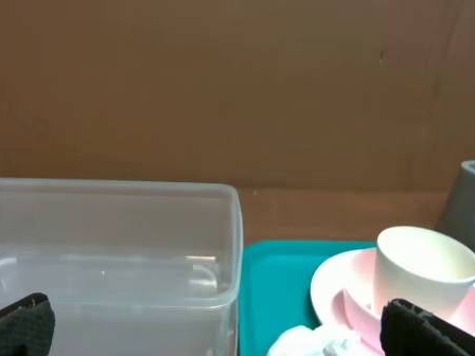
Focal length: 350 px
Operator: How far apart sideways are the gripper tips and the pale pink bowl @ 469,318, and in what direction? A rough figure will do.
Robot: right: 21 cm
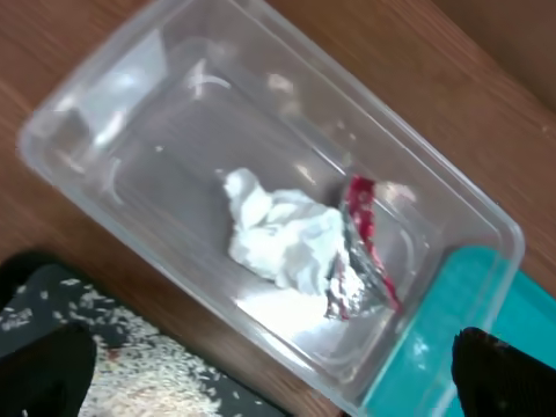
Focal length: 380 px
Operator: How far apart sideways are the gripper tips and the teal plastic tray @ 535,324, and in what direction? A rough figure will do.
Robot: right: 27 cm
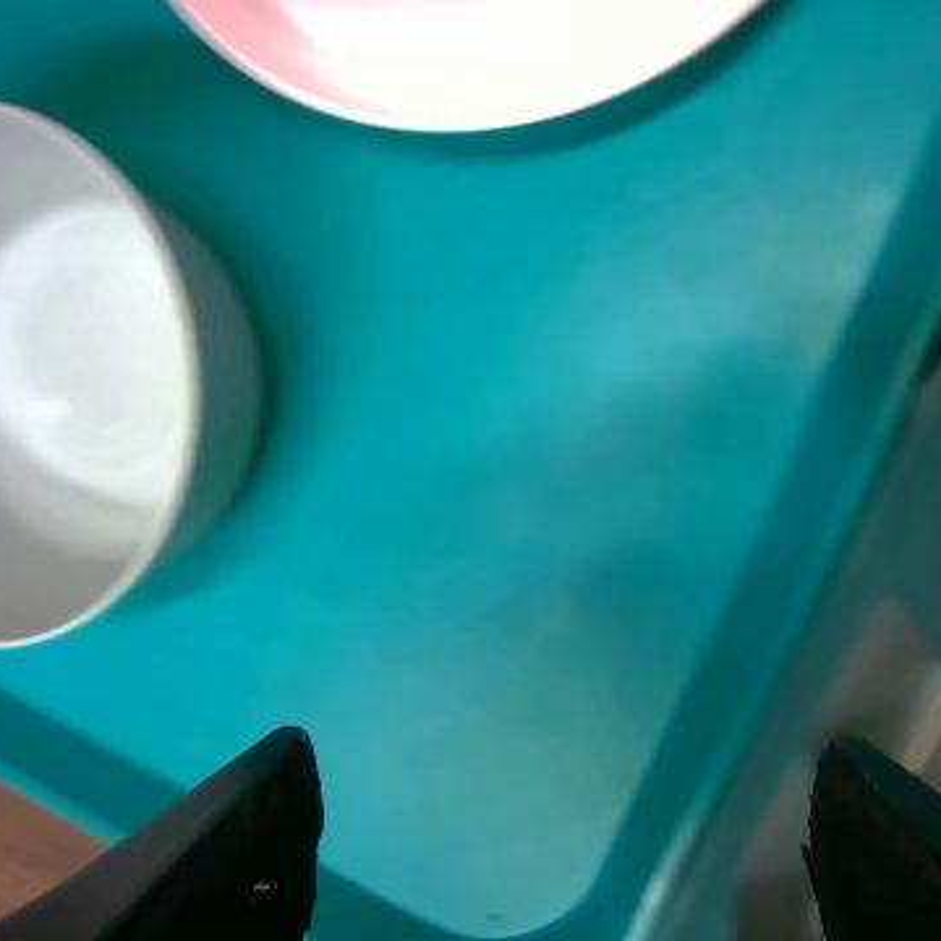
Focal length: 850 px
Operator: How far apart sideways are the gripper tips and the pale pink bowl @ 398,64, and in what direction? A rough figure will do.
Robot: left: 4 cm
